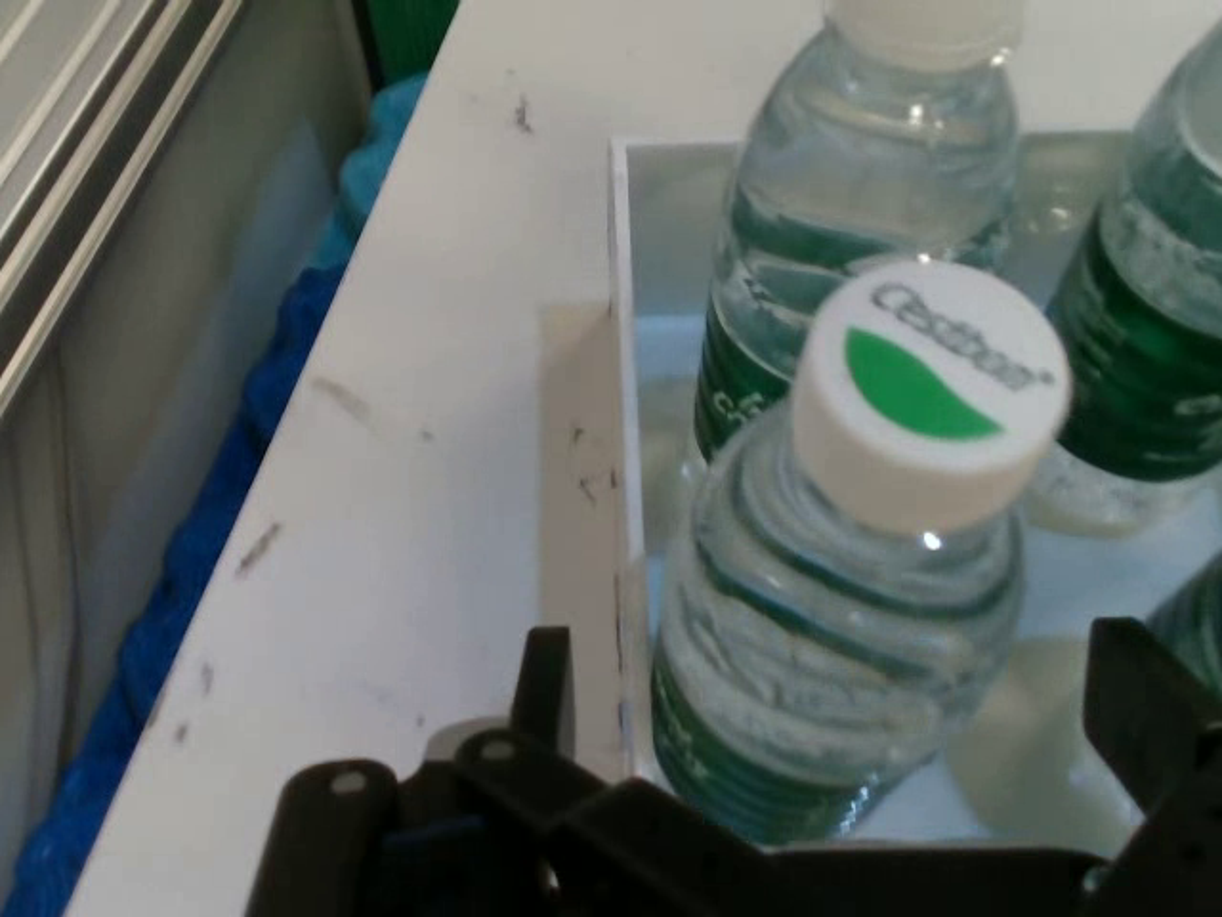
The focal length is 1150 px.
<question>Can you estimate how wide the white cap at [930, 386] actually is in millimeters? Roughly is fine.</question>
<answer>31 millimeters.</answer>
<question>Along the viewing direction, how far away is the white cap at [930, 386] in millimeters? Roughly is fine.</question>
<answer>140 millimeters.</answer>
